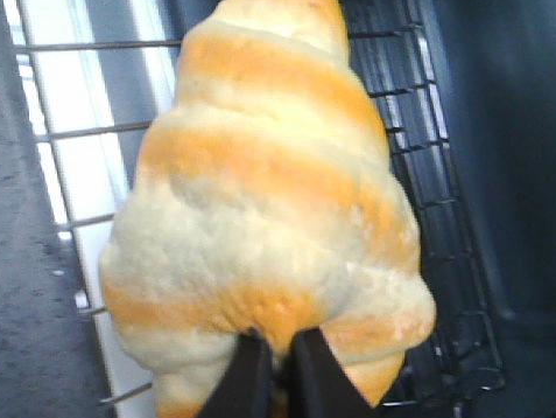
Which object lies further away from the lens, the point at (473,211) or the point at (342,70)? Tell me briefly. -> Farther: the point at (473,211)
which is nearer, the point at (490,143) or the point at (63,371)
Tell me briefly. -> Closer: the point at (63,371)
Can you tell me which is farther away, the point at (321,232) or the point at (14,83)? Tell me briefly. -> The point at (14,83) is more distant.
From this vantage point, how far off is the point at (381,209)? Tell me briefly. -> Depth: 4.8 inches.
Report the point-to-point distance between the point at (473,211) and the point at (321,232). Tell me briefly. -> Roughly 9.1 inches.
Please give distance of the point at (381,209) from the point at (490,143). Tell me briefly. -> Looks like 8.2 inches.
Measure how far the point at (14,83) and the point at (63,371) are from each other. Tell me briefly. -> I get 4.1 inches.
